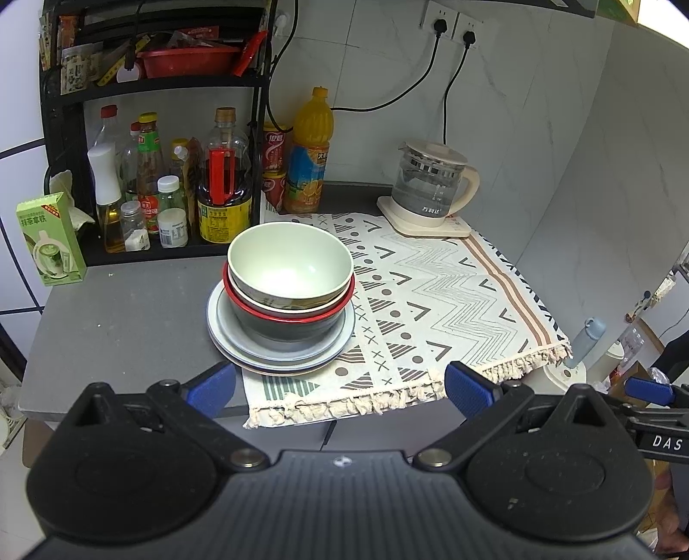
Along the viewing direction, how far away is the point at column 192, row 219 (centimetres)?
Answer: The camera is 52.7 cm from the point at column 192, row 219.
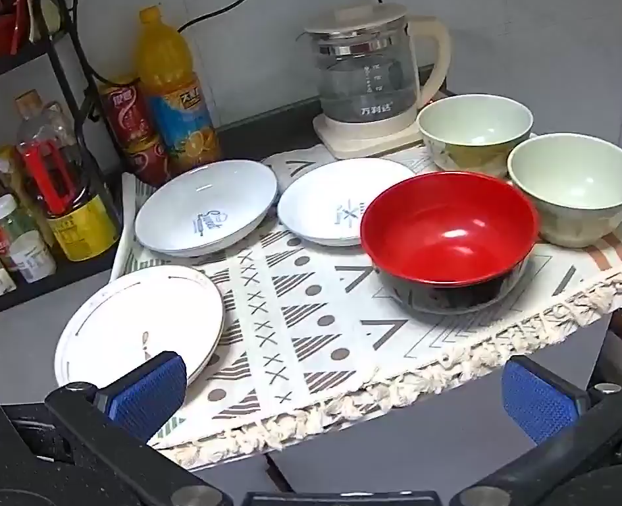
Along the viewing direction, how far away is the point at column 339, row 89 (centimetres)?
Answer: The camera is 64.2 cm from the point at column 339, row 89.
